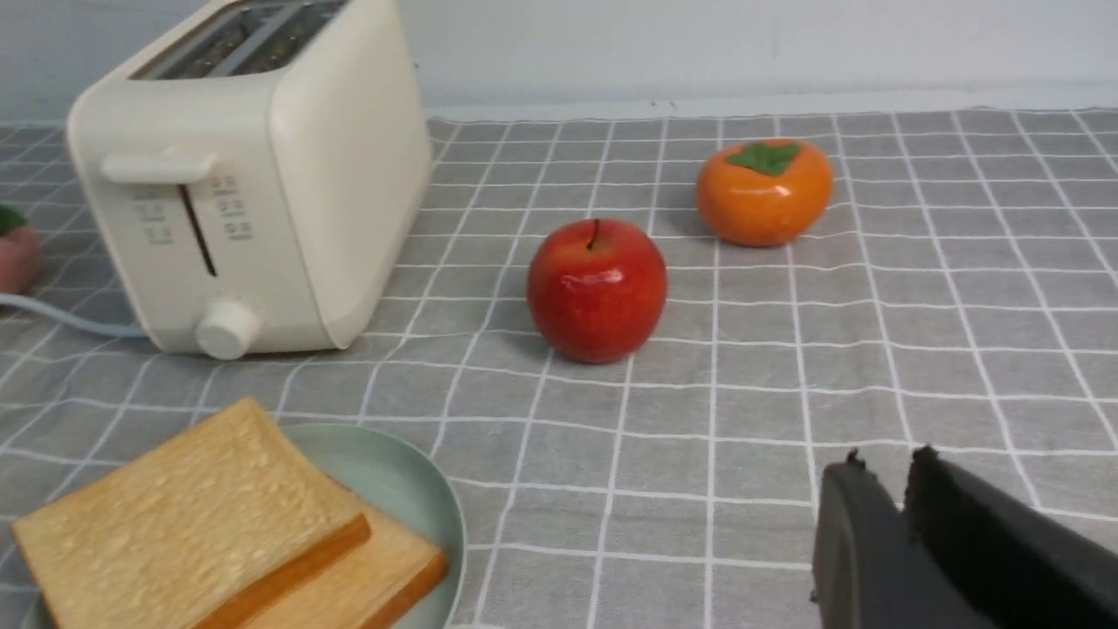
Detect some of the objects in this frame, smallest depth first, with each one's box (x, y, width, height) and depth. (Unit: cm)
toasted bread slice: [244, 505, 205, 124]; 33.4 cm
toasted bread slice: [12, 397, 359, 232]; 34.5 cm
white toaster: [66, 0, 365, 360]; 39.3 cm
light green plate: [23, 424, 443, 205]; 39.8 cm
red apple: [527, 218, 140, 146]; 41.9 cm
orange persimmon: [696, 138, 137, 109]; 50.1 cm

